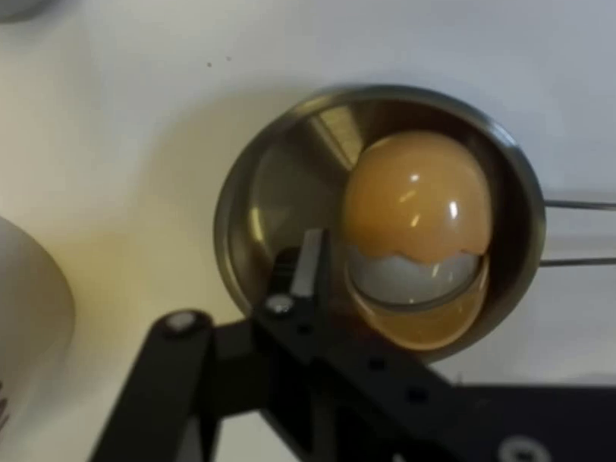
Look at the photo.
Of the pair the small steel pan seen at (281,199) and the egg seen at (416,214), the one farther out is the small steel pan.
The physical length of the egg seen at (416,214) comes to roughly 7 cm.
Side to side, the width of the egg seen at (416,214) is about 4 cm.
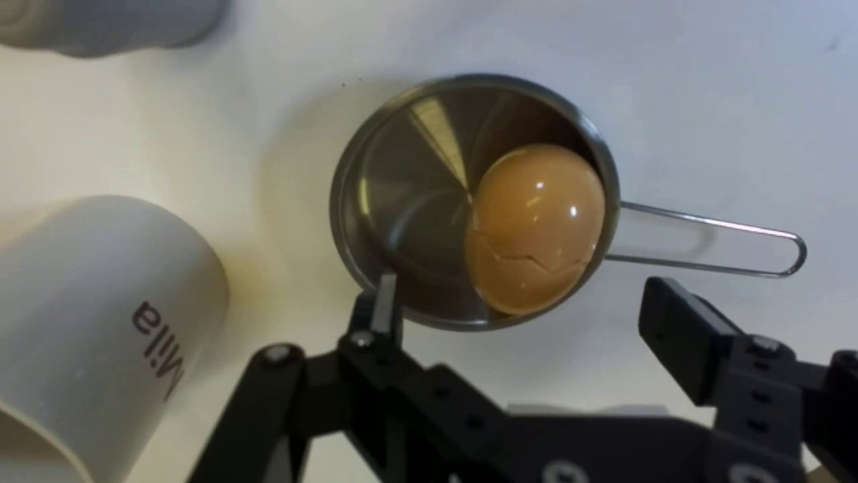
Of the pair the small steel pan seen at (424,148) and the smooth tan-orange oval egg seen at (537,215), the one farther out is the small steel pan.
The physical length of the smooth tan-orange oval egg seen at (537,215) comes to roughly 6 cm.
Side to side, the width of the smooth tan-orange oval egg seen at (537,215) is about 4 cm.
